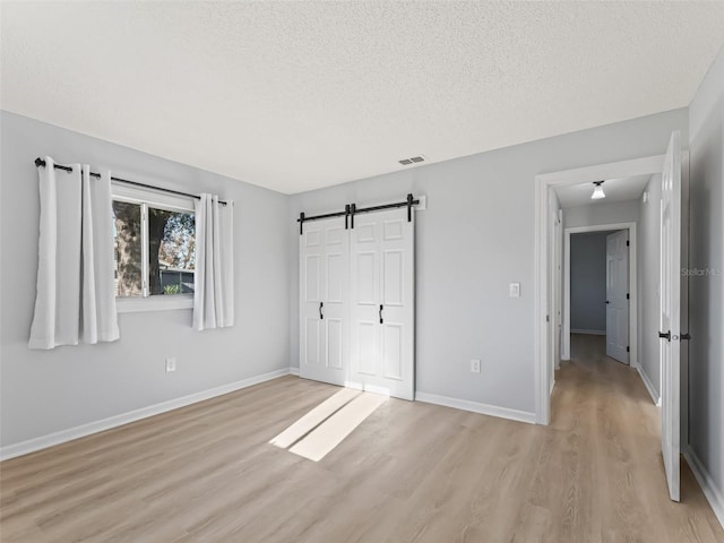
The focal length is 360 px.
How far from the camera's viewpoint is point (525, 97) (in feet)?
8.11

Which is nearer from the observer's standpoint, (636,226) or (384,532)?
(384,532)

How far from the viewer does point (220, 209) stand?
4031 mm

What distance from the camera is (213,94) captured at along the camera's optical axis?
242cm

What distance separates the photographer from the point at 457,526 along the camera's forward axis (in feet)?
6.08

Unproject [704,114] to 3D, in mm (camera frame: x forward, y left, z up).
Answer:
(2262, -2168, 993)

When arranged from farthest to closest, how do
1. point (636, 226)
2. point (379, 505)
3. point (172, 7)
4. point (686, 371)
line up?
point (636, 226), point (686, 371), point (379, 505), point (172, 7)

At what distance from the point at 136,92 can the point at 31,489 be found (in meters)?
2.60

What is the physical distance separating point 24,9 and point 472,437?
3.79 m

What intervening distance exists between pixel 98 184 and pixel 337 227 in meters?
2.43

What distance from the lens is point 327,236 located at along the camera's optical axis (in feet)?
15.1

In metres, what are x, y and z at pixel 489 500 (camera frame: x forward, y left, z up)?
(2.07, -0.74, -1.33)

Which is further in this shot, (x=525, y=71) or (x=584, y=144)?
(x=584, y=144)

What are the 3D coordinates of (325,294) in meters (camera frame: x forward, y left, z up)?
(4.62, 0.48, -0.30)

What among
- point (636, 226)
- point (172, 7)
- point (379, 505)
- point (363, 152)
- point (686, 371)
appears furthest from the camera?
point (636, 226)

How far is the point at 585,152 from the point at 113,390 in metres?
4.56

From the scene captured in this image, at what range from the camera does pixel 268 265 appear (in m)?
4.72

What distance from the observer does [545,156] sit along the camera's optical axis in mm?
3168

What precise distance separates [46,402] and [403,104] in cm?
353

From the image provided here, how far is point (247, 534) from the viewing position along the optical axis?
5.90 ft

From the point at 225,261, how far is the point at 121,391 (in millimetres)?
1586

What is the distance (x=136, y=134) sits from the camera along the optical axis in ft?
9.95

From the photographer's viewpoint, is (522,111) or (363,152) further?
(363,152)
